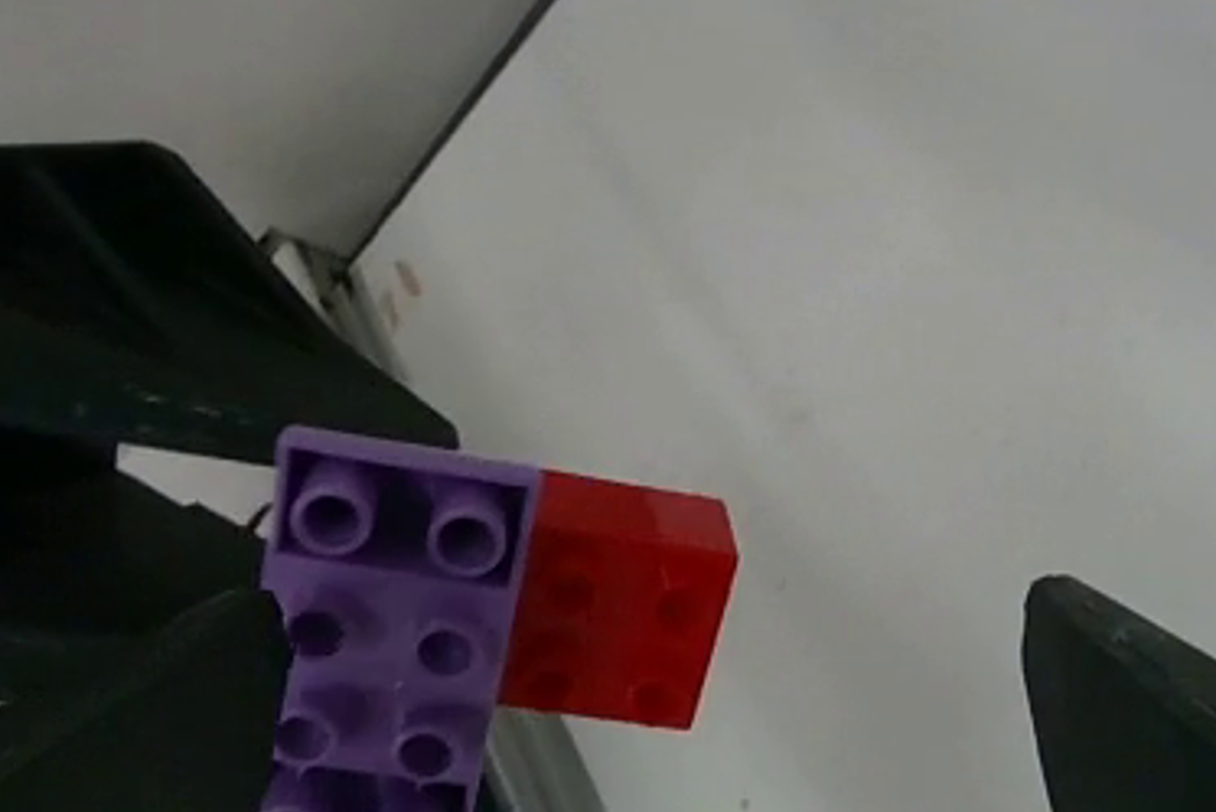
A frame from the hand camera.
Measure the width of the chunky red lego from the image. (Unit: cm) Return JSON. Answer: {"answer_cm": 2.6}
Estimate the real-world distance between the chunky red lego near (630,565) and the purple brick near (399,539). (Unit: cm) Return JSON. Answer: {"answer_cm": 2.9}
